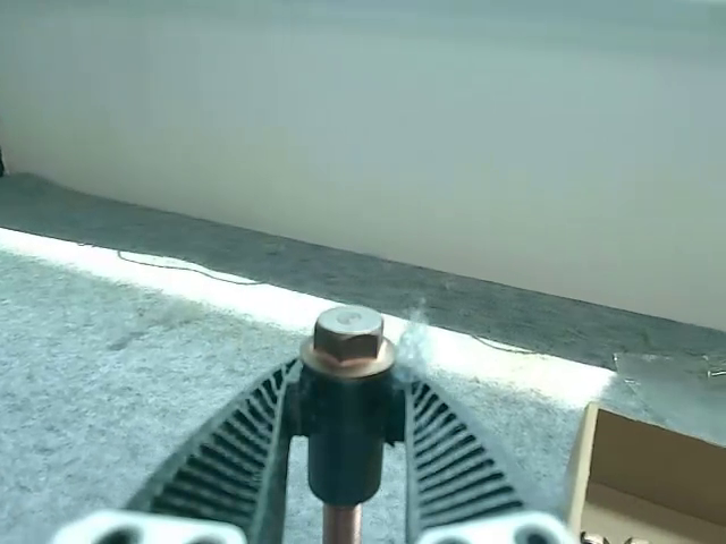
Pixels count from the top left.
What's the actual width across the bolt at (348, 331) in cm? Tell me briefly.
About 1.6 cm.
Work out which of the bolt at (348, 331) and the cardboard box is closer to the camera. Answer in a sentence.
The nearer one is the bolt.
